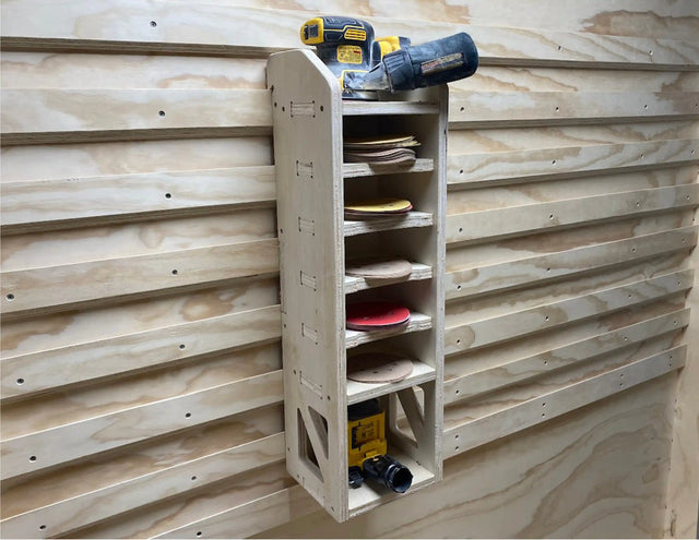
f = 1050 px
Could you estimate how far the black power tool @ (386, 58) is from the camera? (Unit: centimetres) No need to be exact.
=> Estimated at 181 cm.
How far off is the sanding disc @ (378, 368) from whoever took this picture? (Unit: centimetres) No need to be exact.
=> The camera is 197 cm from the sanding disc @ (378, 368).
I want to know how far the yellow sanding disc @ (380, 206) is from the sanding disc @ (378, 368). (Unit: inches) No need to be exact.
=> My estimate is 12 in.
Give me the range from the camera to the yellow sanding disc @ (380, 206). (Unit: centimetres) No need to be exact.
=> Maybe 187 cm.
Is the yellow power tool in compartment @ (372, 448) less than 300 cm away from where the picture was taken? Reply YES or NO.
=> YES
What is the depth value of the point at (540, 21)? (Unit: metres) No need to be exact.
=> Depth: 2.29 m.
